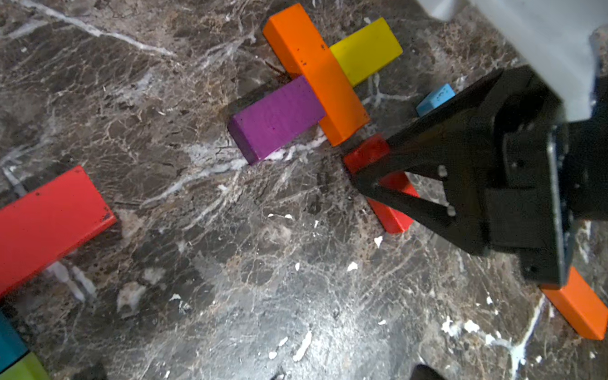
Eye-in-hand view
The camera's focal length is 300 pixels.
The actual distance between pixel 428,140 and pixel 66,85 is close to 186 millimeters.
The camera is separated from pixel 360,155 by 215 millimeters.
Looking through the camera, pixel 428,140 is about 160 millimeters away.
